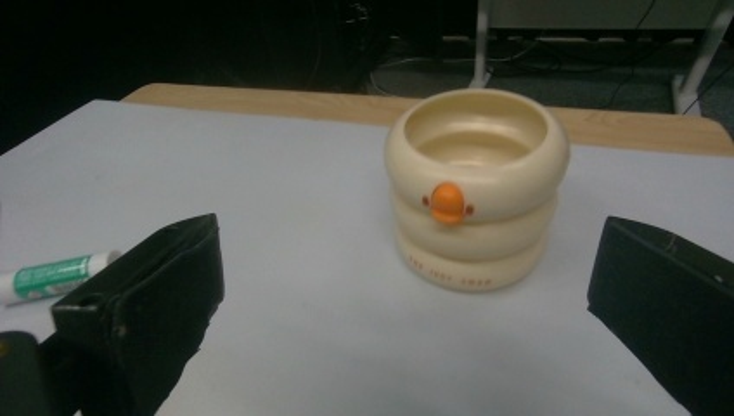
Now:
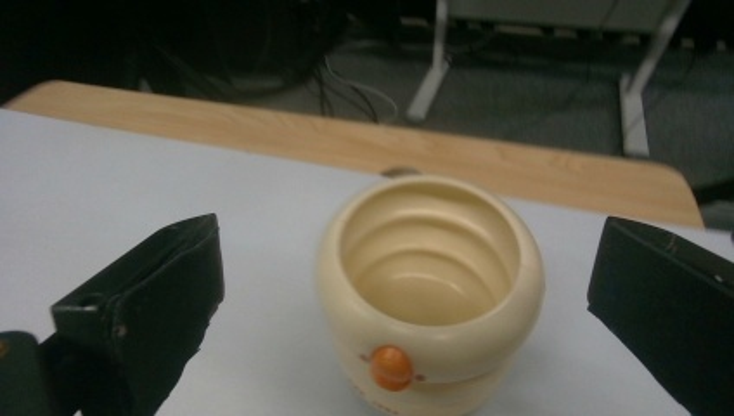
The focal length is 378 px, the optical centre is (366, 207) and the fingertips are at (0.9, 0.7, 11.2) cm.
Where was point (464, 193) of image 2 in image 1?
[504, 101]
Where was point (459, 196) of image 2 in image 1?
[501, 108]
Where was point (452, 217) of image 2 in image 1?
[494, 130]
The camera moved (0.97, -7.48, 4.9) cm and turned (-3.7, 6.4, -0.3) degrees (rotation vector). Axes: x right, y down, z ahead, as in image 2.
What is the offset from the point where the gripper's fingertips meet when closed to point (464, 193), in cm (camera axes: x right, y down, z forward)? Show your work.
In image 1: (504, 101)
Lens distortion: small
Without the rotation = (504, 101) rotated by (3.7, -6.4, 0.3) degrees = (461, 79)
Parallax in y = 79 - 193 = -114 px
Pixels from centre = 79 - 207 = -128 px
Depth = (focal length * move down - pixels from centre * move ahead) / parallax = (378 * (-7.48) - (-128) * 4.9) / (-114) = (-2827.44 - (-627.2)) / (-114) = -2200.24 / (-114) = 19.3 cm
Right of the camera = (x - centre x) * depth / focal length = (464 - 366) * 19.3 / 378 = 5.0 cm
Down from the camera = (y - centre y) * depth / focal length = (193 - 207) * 19.3 / 378 = -0.7 cm
Offset = (right, down, depth) - fingertips = (5.0, -0.7, 19.3) - (0.9, 0.7, 11.2) = (4.1, -1.4, 8.1) cm
Between the fingers? no
